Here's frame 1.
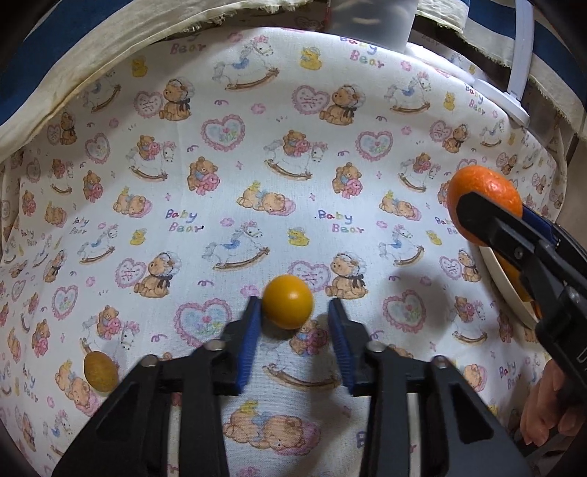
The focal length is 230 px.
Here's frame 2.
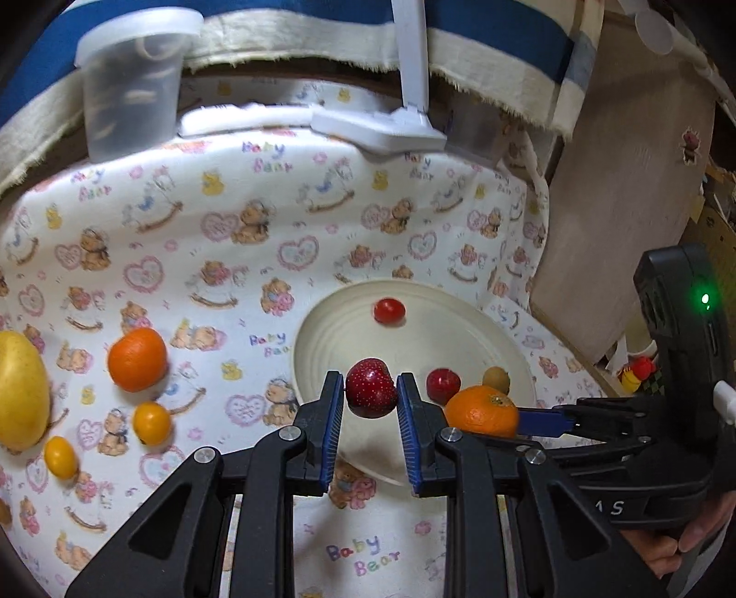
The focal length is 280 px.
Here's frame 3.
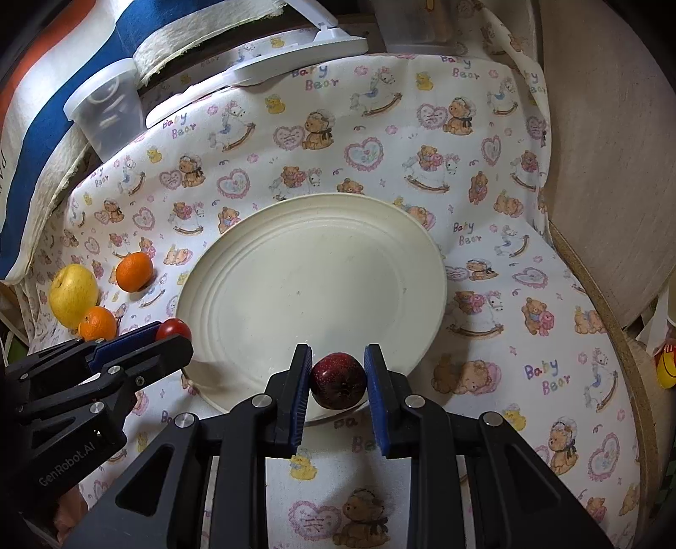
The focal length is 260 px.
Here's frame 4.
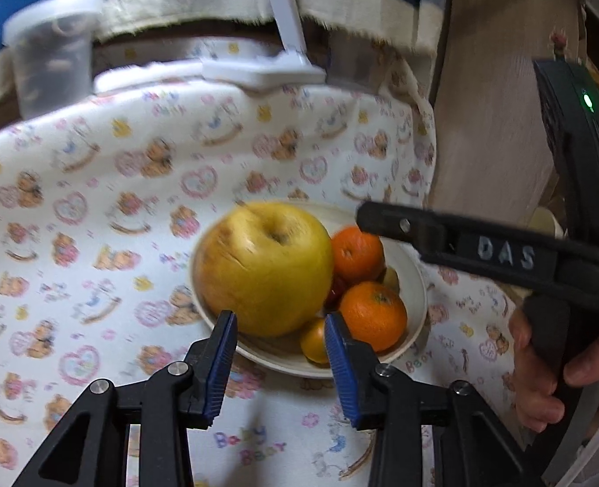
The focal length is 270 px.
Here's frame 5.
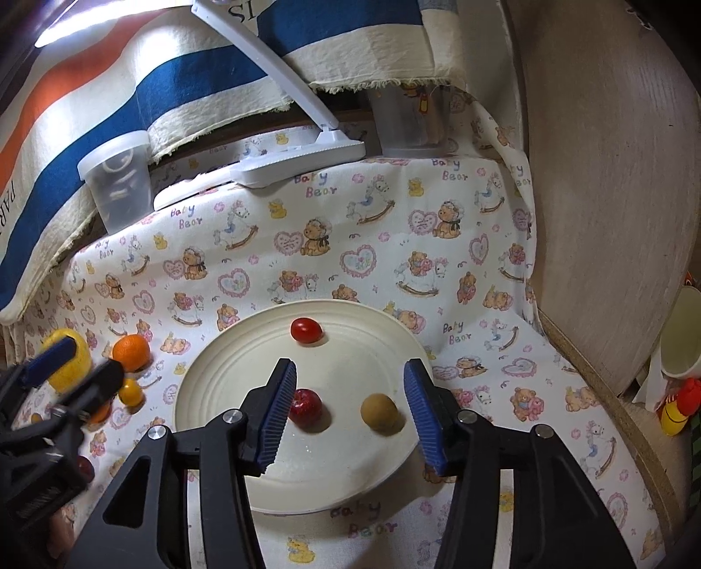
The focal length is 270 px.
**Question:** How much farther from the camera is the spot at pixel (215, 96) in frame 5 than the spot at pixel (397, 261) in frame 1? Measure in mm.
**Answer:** 56 mm

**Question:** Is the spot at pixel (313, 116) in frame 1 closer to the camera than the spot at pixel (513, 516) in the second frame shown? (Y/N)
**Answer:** N

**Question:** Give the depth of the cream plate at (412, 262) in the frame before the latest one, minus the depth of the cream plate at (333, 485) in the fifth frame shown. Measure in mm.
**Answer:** 112 mm

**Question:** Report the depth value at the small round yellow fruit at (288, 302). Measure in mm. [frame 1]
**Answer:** about 108 mm

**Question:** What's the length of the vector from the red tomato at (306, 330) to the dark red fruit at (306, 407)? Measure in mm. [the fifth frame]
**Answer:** about 85 mm

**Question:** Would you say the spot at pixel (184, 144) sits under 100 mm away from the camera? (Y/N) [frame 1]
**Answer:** N

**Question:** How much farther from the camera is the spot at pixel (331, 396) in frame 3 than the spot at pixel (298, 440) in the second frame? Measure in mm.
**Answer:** 28 mm

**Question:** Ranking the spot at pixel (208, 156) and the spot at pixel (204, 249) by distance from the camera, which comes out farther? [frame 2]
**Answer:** the spot at pixel (204, 249)

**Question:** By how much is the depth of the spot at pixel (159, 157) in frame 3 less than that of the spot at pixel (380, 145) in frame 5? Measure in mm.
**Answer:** 72 mm

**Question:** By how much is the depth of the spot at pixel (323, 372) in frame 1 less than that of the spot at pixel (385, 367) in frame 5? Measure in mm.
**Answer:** 97 mm

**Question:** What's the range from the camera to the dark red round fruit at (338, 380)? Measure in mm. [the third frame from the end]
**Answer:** about 104 mm

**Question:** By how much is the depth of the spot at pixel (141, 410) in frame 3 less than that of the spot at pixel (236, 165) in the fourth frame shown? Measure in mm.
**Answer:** 109 mm

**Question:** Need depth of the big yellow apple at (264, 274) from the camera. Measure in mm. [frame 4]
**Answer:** about 139 mm

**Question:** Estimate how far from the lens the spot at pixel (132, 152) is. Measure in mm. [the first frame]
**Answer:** about 154 mm

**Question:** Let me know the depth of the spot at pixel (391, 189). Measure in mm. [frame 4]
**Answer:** about 358 mm

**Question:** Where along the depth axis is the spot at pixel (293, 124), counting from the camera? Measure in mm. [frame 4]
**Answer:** about 261 mm

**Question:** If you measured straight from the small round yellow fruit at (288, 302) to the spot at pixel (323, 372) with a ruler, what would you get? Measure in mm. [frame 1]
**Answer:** about 45 mm

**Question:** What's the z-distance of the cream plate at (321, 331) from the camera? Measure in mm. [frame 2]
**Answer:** about 224 mm

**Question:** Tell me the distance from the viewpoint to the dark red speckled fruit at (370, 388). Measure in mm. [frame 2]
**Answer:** about 112 mm

